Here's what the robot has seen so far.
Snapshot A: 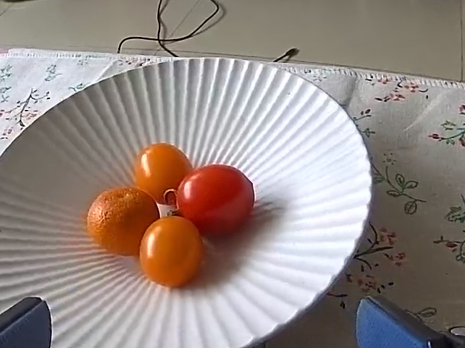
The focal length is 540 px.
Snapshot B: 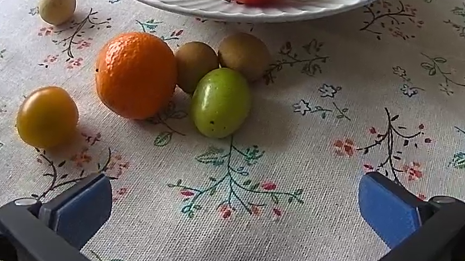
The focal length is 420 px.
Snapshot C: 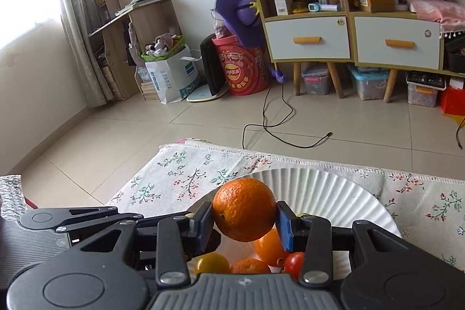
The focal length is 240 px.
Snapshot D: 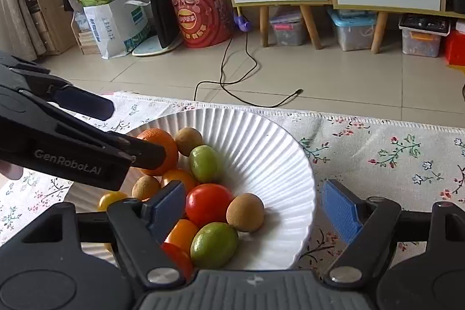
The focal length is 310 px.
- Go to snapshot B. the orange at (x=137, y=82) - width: 3.8 centimeters
